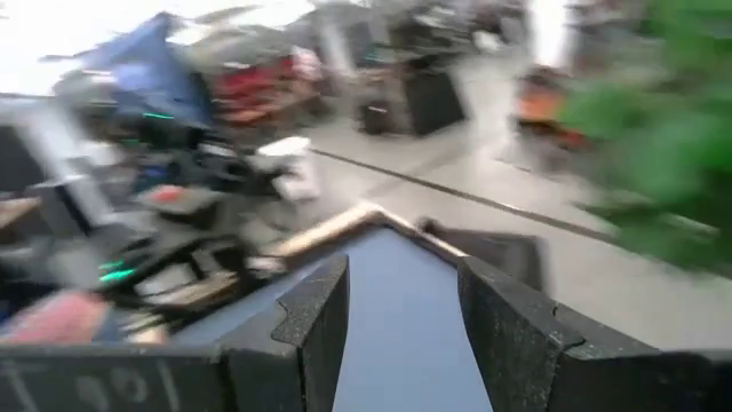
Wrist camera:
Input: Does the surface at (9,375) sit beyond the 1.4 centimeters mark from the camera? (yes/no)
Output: Yes
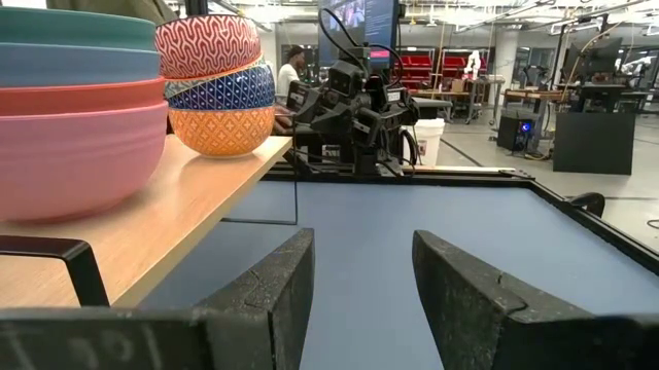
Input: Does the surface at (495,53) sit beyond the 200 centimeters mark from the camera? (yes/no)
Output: Yes
